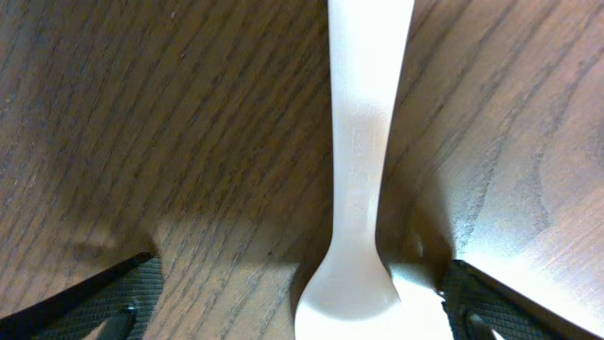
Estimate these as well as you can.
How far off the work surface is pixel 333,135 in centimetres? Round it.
0 centimetres.
